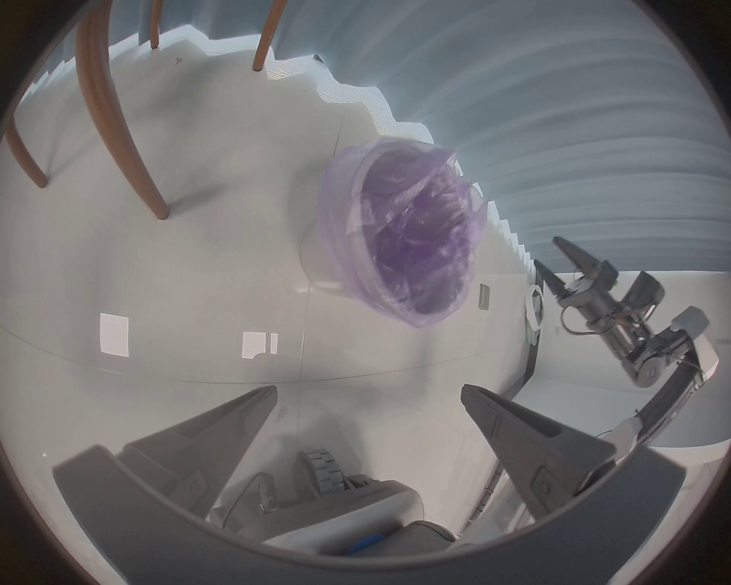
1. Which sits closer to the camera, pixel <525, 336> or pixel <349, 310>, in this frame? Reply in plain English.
Should be pixel <349, 310>.
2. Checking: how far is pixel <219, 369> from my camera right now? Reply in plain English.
Close to 29.0 centimetres.
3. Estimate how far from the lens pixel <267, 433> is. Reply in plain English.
Roughly 33.0 centimetres from the viewpoint.
